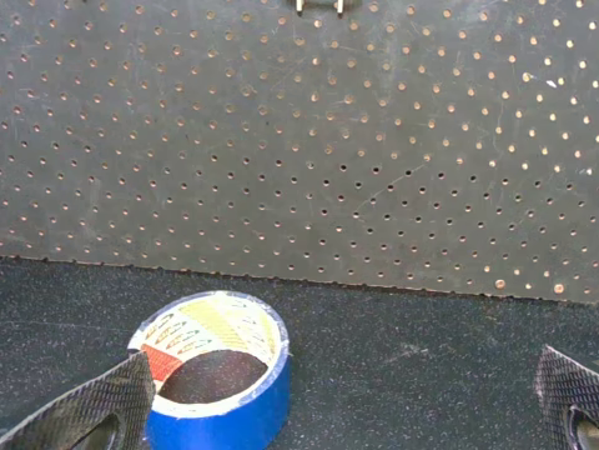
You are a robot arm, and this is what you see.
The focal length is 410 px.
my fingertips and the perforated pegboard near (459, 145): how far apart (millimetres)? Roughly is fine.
roughly 247 mm
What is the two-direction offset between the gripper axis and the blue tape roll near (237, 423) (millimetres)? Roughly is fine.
55 mm to the left / 110 mm down
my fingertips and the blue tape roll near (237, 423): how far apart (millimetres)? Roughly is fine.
roughly 137 mm
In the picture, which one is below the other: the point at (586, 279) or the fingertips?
the fingertips
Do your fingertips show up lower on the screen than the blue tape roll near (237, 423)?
no
